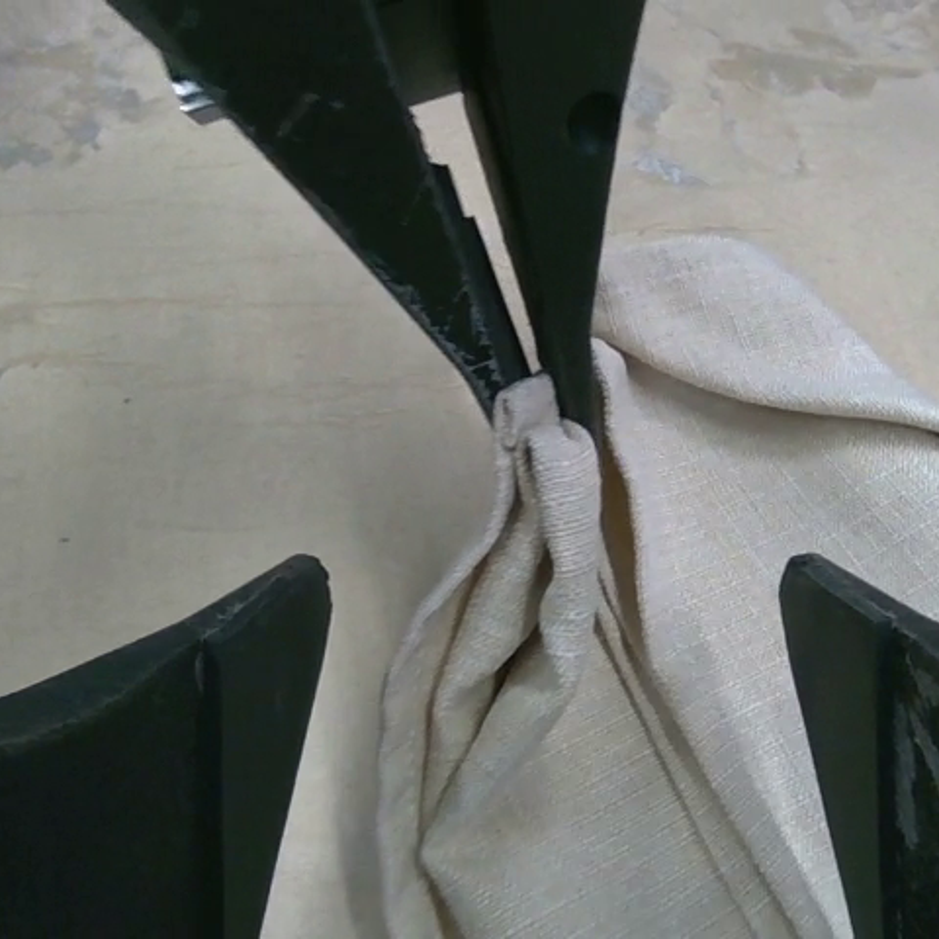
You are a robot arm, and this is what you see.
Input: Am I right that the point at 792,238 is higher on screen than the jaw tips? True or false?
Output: True
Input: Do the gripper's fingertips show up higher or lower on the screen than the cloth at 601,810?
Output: Higher
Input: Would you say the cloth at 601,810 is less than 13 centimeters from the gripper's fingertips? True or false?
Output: True
